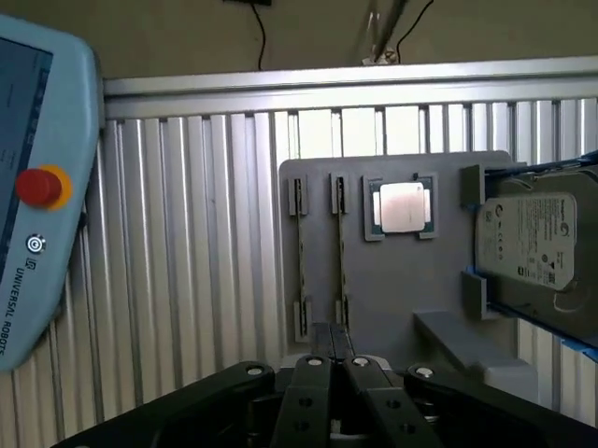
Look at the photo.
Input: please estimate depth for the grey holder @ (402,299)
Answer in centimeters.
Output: 33.3cm
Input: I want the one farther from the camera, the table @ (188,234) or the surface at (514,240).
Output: the table @ (188,234)
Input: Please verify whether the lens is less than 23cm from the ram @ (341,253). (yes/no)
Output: no
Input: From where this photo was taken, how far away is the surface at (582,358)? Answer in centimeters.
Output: 34.2cm
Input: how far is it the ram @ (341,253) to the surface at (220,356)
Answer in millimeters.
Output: 151mm
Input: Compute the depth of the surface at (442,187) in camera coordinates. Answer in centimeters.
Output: 32.7cm
